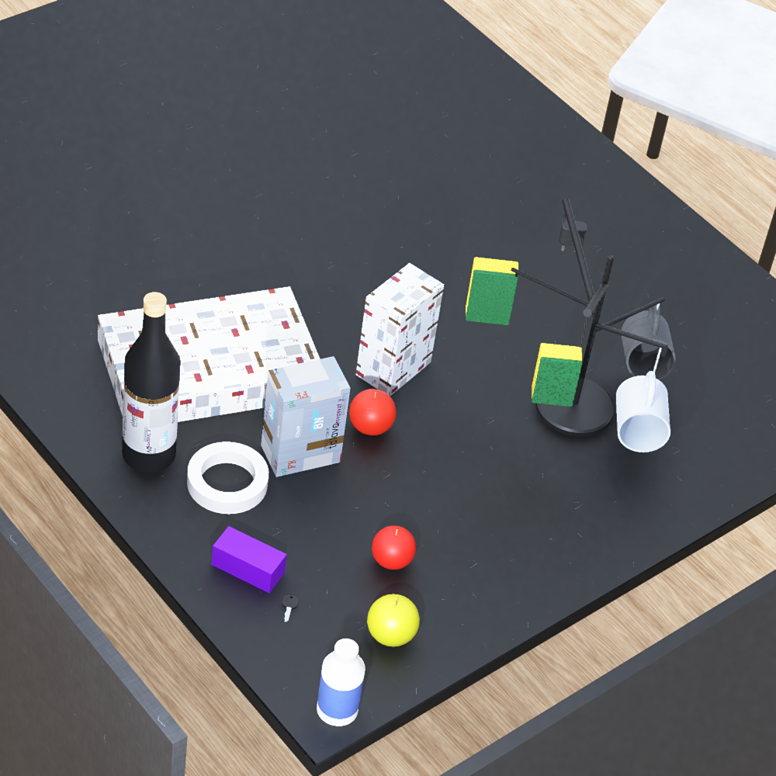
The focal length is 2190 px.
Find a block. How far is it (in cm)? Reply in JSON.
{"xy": [248, 559], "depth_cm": 293.0}
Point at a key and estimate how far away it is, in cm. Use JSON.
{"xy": [289, 604], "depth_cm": 293.1}
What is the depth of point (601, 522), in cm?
309.6
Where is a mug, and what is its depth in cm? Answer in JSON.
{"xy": [642, 413], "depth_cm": 309.9}
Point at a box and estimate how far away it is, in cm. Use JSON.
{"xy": [399, 329], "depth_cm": 312.1}
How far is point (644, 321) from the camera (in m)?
3.230
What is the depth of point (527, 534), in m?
3.066
